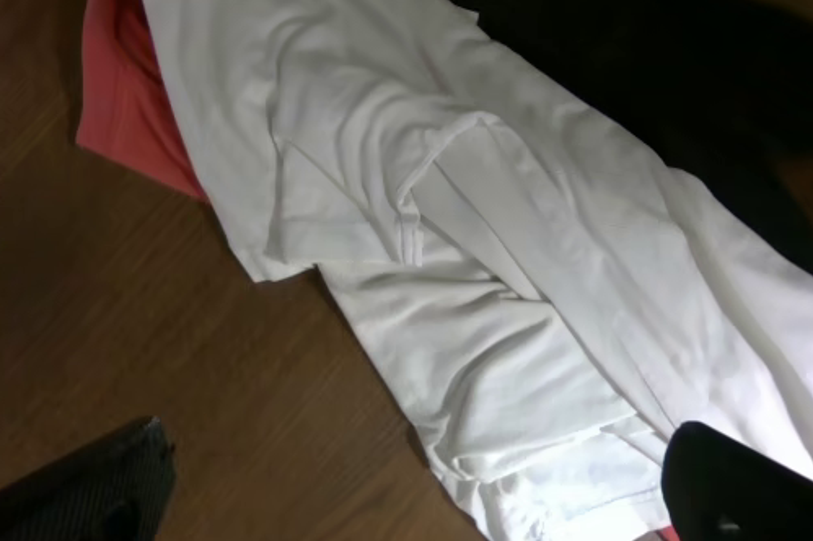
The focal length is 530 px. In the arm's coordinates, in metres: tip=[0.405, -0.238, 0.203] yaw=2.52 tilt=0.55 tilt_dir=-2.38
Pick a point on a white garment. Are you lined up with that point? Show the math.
White garment: pixel (520, 287)
Going straight down, the gripper lands at: (376, 355)
Gap right in the image ≈ 0.073 m
Gap up in the image ≈ 0.037 m
Image right, in the arm's axes = (cos(yaw), sin(yaw)) = (cos(2.52), sin(2.52)) = (-0.813, 0.582)
Image up, in the arm's axes = (-sin(yaw), cos(yaw)) = (-0.582, -0.813)
Move = gap right · image right + gap up · image up = 0.073 · (-0.813, 0.582) + 0.037 · (-0.582, -0.813) = (-0.081, 0.012) m
Goal = tip + move = (0.405, -0.238) + (-0.081, 0.012) = (0.324, -0.226) m
Length of the move = √((-0.081)² + 0.012²) = 0.082 m
Lined up (within 0.02 m)? 0.082 ≥ 0.02, so no
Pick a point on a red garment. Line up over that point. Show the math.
Red garment: pixel (137, 108)
Going straight down, the gripper lands at: (376, 355)
Gap right in the image ≈ -0.133 m
Gap up in the image ≈ 0.132 m
Image right, in the arm's axes = (cos(yaw), sin(yaw)) = (cos(2.52), sin(2.52)) = (-0.813, 0.582)
Image up, in the arm's axes = (-sin(yaw), cos(yaw)) = (-0.582, -0.813)
Move = gap right · image right + gap up · image up = -0.133 · (-0.813, 0.582) + 0.132 · (-0.582, -0.813) = (0.031, -0.185) m
Goal = tip + move = (0.405, -0.238) + (0.031, -0.185) = (0.436, -0.423) m
Length of the move = √(0.031² + (-0.185)²) = 0.188 m
Lined up to begin with (within 0.02 m)? 0.188 ≥ 0.02, so no
